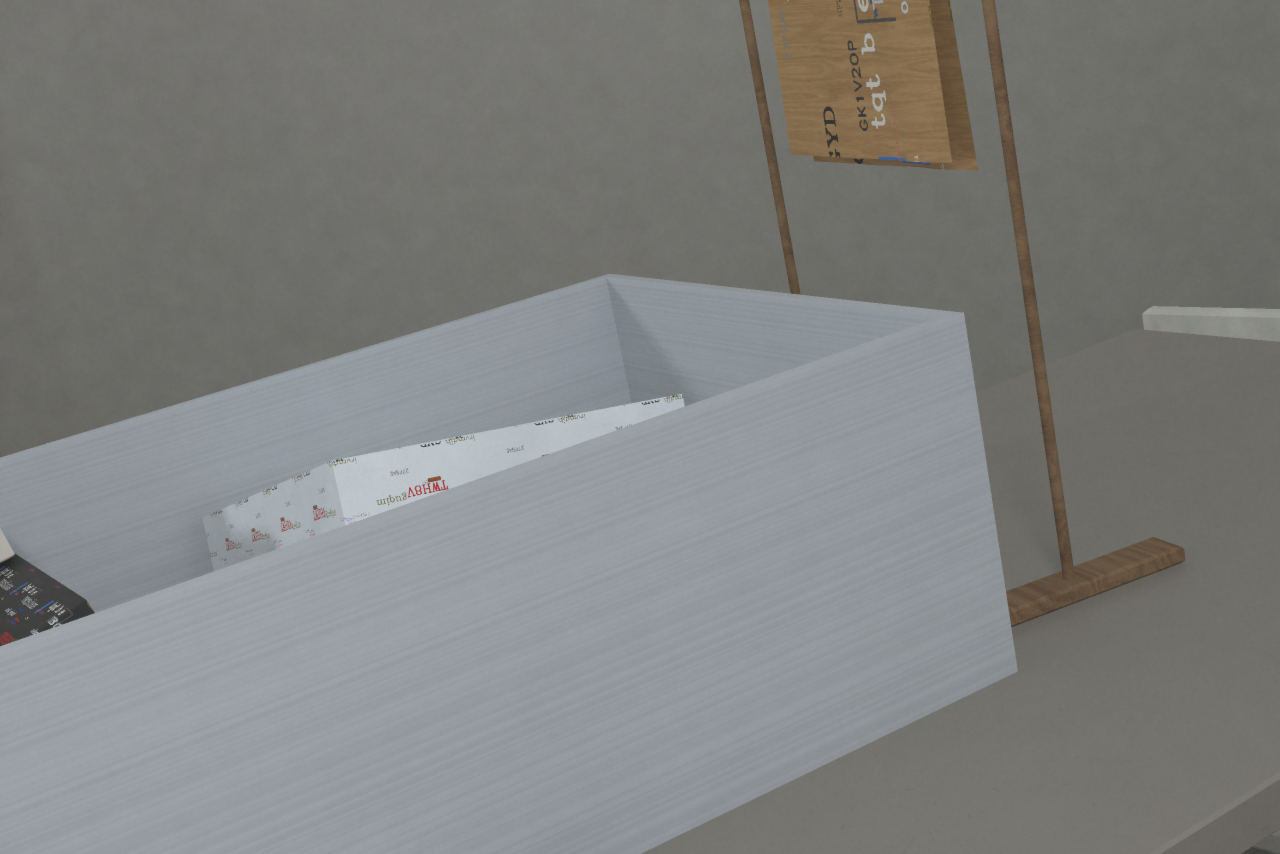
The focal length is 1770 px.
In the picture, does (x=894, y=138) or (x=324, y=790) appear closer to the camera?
(x=324, y=790)

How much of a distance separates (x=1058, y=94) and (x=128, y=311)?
90.69 inches

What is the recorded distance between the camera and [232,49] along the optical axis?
4.185 metres

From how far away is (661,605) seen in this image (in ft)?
2.990

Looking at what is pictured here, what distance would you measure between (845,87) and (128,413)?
3547 mm

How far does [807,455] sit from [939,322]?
111 mm

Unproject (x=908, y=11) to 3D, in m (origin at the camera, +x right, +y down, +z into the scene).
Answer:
(0.168, -0.260, 1.109)

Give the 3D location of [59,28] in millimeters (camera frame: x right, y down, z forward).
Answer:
(-1375, -944, 4193)

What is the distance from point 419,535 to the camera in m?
0.836

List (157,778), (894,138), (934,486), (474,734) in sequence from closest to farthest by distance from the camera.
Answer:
(157,778), (474,734), (934,486), (894,138)

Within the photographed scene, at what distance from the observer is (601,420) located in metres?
0.979

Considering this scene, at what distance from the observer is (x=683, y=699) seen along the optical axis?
92.6 centimetres

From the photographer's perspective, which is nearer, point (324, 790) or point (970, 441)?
point (324, 790)

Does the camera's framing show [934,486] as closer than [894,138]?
Yes

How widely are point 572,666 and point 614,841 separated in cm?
10.0

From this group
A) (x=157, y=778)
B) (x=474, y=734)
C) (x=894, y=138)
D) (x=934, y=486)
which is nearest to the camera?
(x=157, y=778)

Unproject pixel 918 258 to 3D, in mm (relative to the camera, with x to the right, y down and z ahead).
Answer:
(667, -403, 4237)

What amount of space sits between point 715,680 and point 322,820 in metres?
0.222

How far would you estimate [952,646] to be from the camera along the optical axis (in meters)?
1.018

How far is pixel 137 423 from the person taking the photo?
1155 millimetres

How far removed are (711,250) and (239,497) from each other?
10.262 ft

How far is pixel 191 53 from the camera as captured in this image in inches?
165.07

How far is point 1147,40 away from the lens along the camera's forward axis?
4.072 m
